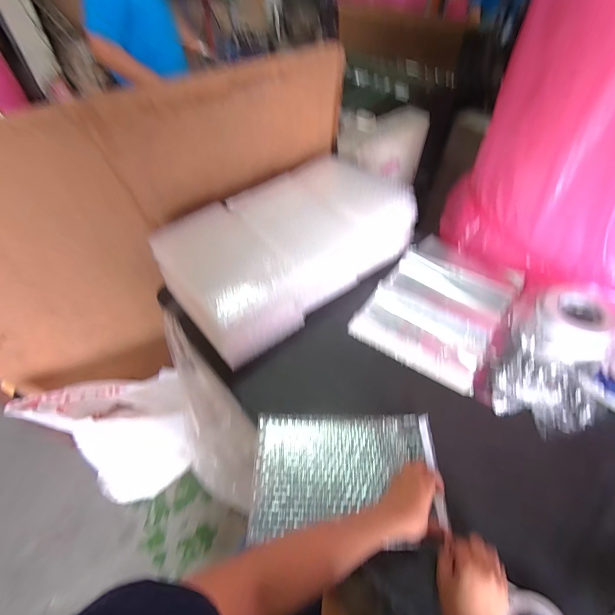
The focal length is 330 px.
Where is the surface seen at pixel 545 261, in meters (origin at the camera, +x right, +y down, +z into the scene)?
(0.536, -0.103, 0.751)

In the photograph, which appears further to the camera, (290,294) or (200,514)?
(200,514)

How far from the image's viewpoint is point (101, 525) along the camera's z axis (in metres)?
1.14

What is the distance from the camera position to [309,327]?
0.75 metres

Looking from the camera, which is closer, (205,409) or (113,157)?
(113,157)

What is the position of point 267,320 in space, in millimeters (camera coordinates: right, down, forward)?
(-80, 27, 664)

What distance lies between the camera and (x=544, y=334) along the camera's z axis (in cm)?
65.0

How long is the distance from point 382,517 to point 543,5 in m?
0.91

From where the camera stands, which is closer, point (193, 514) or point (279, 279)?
point (279, 279)

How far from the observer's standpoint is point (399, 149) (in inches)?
43.84

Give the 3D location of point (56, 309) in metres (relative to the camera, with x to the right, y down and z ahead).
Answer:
(-0.618, 0.005, 0.818)

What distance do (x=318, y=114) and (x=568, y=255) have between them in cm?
71.7

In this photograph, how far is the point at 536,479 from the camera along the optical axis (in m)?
0.55

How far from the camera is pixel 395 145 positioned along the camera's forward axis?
108.0cm

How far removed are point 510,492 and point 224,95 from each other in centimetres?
97.8

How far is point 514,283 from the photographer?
816 millimetres

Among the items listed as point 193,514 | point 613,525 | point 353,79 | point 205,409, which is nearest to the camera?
point 613,525

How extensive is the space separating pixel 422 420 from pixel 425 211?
1.33 m

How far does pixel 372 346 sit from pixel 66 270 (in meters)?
0.73

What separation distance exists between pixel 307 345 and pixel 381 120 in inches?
32.59

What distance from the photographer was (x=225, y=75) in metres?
0.75

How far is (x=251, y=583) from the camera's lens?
0.32 metres

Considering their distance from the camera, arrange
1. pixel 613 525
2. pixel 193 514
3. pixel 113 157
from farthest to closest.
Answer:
1. pixel 193 514
2. pixel 113 157
3. pixel 613 525
